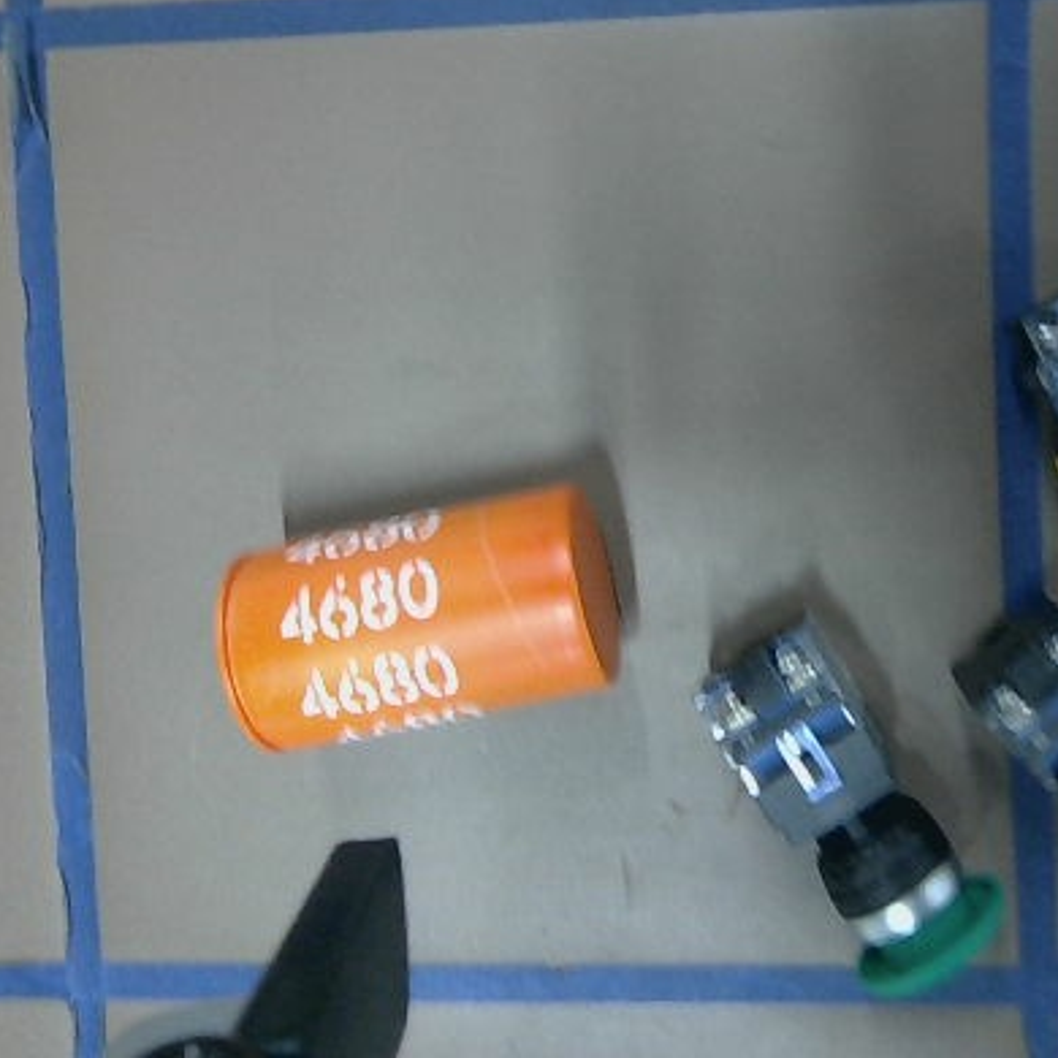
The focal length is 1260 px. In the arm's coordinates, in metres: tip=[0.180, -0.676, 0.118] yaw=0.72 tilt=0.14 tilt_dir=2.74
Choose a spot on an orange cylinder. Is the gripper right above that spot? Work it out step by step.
Orange cylinder: at (465, 611)
Going straight down, the gripper lands at: (773, 682)
Error right in the picture ≈ -0.062 m
Error up in the picture ≈ 0.019 m
Picture right, in the arm's axes = (cos(yaw), sin(yaw)) = (cos(0.72), sin(0.72)) = (0.752, 0.659)
Picture up, in the arm's axes = (-sin(yaw), cos(yaw)) = (-0.659, 0.752)
Move = error right · picture right + error up · picture up = -0.062 · (0.752, 0.659) + 0.019 · (-0.659, 0.752) = (-0.059, -0.027) m
Target = tip + move = (0.180, -0.676) + (-0.059, -0.027) = (0.121, -0.703) m
Length of the move = √((-0.059)² + (-0.027)²) = 0.065 m
Lined up (within 0.02 m)? 0.065 ≥ 0.02, so no
